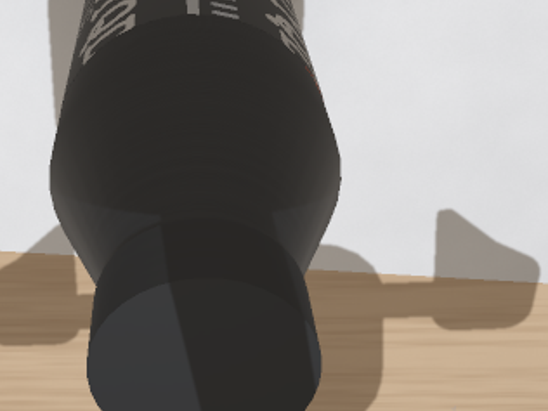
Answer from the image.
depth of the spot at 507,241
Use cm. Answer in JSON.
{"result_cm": 30.0}

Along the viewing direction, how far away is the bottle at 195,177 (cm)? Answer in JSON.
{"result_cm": 12.6}

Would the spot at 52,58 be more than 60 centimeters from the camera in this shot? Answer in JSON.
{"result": false}

